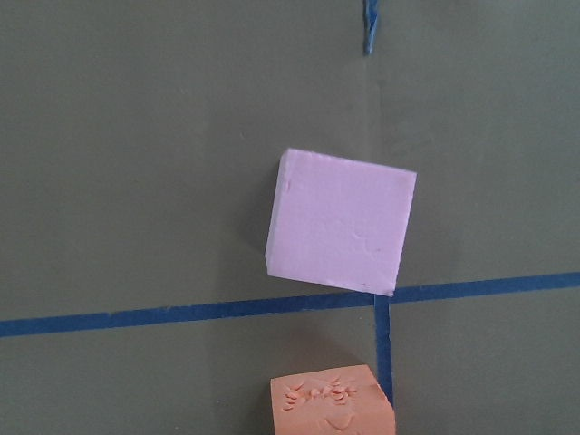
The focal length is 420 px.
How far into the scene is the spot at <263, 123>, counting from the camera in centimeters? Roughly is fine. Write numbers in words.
Twenty-five centimetres.

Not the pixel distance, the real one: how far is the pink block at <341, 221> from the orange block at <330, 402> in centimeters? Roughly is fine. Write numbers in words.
Ten centimetres.

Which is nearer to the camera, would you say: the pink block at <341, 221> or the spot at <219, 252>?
The pink block at <341, 221>.

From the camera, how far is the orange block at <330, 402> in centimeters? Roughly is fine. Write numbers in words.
Twenty-two centimetres.

